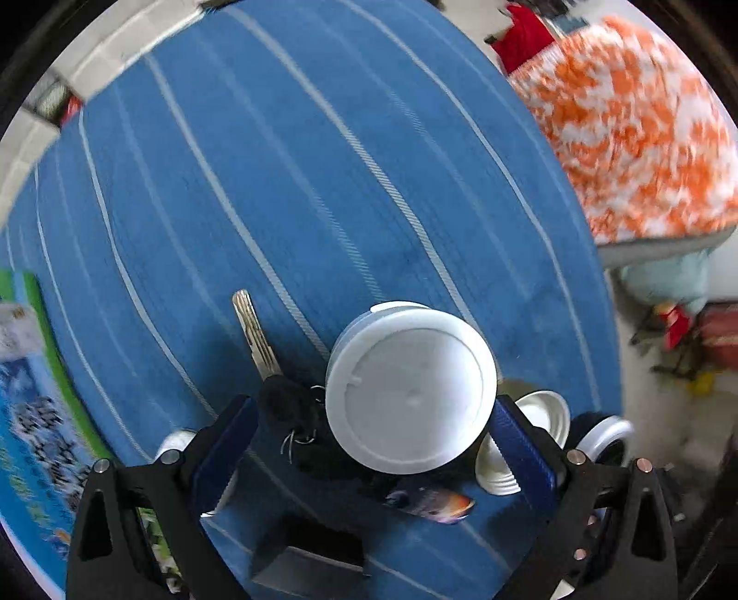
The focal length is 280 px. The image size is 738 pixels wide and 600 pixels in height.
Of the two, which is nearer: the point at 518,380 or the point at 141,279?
the point at 141,279

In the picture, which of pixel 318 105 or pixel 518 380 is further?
pixel 518 380

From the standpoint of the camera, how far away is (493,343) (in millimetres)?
161

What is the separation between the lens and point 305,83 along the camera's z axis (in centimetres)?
12.9

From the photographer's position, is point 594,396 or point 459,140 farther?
point 594,396

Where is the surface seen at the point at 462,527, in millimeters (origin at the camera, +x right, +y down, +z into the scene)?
(74, 176, 176)

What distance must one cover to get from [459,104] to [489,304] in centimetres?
13.4

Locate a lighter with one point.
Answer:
(431, 503)

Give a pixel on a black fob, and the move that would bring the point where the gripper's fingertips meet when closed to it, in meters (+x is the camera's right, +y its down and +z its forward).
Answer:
(288, 404), offset (-0.044, 0.013, 0.009)

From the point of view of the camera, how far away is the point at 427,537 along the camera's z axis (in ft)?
0.565

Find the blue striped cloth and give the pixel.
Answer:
[286, 166]

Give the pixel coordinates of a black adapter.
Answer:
(300, 554)

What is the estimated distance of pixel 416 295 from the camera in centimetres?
15.2

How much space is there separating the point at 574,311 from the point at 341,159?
18.6 centimetres

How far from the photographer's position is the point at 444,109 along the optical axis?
14.3 centimetres

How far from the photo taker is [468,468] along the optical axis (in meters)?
0.167

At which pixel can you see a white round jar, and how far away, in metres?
(411, 390), 0.107 metres

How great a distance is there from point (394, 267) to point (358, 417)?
0.262 ft

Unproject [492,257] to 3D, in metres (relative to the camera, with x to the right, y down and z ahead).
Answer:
(0.071, -0.033, 0.156)

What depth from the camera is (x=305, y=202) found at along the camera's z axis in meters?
0.139

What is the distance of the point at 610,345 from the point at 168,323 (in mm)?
326

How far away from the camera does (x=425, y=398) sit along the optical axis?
0.352ft
